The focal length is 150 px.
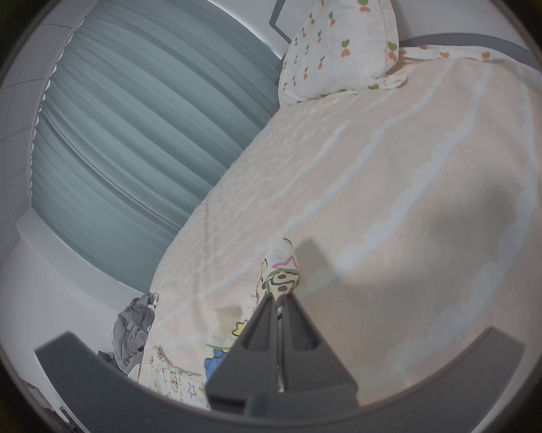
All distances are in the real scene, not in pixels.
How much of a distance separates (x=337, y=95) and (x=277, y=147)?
20.8 centimetres

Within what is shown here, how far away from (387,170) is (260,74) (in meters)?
1.335

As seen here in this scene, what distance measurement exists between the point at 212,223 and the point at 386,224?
1.419ft

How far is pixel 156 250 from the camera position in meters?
1.468

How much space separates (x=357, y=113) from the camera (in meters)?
0.196

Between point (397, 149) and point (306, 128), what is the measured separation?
236mm

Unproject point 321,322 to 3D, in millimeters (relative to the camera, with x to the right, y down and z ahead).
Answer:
(35, 76, 92)

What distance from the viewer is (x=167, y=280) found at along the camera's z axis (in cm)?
55.1

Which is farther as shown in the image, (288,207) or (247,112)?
(247,112)

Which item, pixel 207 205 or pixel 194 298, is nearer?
pixel 194 298

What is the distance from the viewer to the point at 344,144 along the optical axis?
7.05 inches

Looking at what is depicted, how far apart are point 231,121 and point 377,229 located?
1.230 meters

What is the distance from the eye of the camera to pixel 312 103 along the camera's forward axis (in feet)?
1.278

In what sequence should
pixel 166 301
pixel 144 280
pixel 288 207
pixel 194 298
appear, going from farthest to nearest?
1. pixel 144 280
2. pixel 166 301
3. pixel 194 298
4. pixel 288 207

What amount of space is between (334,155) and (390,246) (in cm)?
14.2

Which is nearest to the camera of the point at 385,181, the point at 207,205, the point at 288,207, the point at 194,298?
the point at 385,181

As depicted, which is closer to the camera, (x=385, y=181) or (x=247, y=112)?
(x=385, y=181)

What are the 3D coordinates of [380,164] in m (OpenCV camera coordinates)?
(0.105, -0.050, 0.122)

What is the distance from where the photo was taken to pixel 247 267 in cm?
19.3

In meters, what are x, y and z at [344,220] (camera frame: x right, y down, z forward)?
(0.065, 0.004, 0.126)

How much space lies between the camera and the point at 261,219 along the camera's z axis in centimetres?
23.4

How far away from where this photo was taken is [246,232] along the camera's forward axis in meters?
0.247

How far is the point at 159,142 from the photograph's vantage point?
0.960 m
